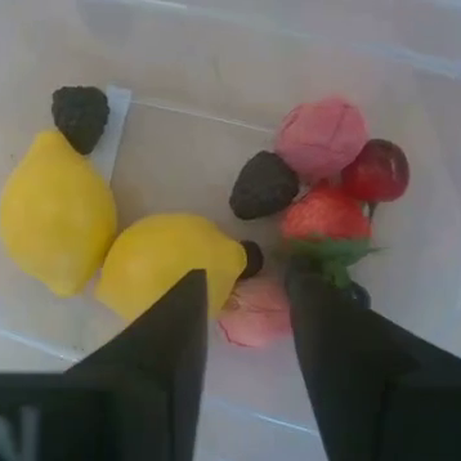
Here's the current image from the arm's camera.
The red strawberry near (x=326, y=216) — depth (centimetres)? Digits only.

13.4

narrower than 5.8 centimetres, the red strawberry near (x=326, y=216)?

Yes

